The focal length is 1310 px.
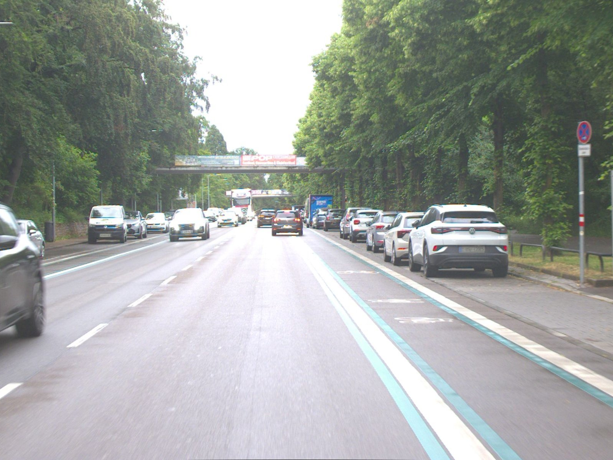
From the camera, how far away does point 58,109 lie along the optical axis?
191ft

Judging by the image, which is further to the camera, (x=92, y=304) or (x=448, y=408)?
(x=92, y=304)

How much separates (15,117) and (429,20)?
26.0 metres

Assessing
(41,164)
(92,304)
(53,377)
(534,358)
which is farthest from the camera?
(41,164)

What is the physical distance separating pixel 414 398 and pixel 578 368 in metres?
2.58

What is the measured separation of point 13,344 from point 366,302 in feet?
28.4

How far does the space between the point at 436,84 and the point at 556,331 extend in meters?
33.0

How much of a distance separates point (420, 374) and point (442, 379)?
0.47 m

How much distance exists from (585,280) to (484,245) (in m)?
3.26

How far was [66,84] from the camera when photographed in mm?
58298

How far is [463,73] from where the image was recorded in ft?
131

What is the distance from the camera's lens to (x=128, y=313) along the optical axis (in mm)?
18949

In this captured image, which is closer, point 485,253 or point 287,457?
point 287,457

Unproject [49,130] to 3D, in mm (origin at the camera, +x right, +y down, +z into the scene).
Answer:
(-10731, -4146, 54678)

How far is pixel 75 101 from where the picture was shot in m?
60.2

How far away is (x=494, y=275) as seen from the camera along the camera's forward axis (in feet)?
98.1

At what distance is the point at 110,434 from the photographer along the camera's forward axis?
8954 mm

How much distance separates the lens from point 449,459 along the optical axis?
798cm

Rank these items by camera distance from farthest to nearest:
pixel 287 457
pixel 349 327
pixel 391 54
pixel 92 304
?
pixel 391 54 → pixel 92 304 → pixel 349 327 → pixel 287 457

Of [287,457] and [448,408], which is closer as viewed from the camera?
[287,457]

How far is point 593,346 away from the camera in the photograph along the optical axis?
48.8 feet

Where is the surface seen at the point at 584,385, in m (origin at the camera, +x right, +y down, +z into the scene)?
(2.40, 1.33, 11.35)

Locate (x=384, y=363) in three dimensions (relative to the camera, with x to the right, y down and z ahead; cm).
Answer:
(77, 131, 1295)
